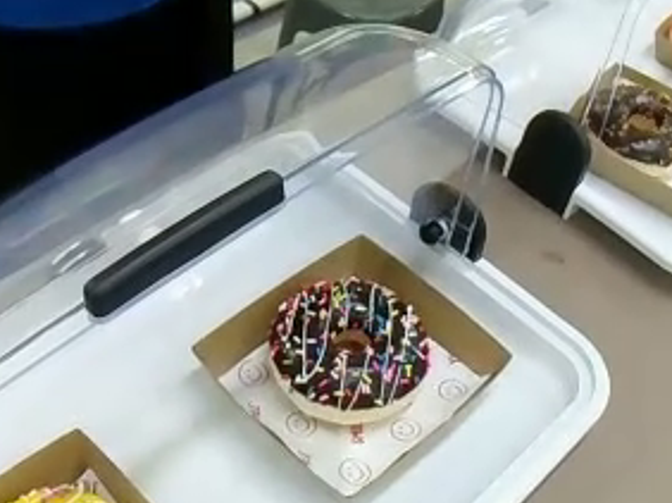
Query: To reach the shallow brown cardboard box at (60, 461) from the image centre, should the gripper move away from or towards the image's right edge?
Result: Away from.
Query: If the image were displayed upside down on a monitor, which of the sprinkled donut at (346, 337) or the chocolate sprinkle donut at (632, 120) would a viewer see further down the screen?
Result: The chocolate sprinkle donut.
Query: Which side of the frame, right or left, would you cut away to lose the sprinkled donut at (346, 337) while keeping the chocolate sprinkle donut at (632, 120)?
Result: Left.
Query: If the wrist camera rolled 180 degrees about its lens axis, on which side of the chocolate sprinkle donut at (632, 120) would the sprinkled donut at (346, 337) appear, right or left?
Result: Right.
